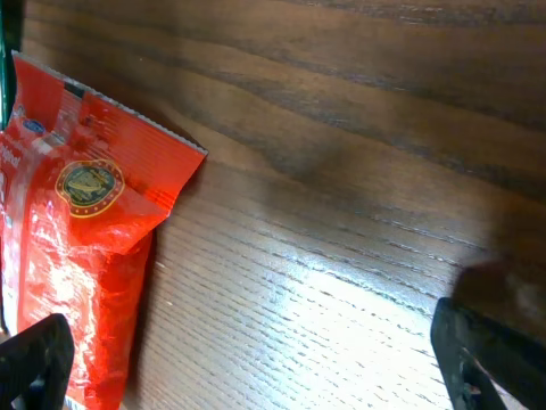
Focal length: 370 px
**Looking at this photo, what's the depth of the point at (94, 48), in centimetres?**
16.7 centimetres

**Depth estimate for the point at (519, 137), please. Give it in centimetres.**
9.3 centimetres

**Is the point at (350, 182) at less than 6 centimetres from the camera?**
no

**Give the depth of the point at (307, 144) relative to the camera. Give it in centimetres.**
12.0 centimetres

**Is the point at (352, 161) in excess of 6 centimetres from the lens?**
yes

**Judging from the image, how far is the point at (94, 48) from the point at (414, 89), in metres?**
0.144 metres

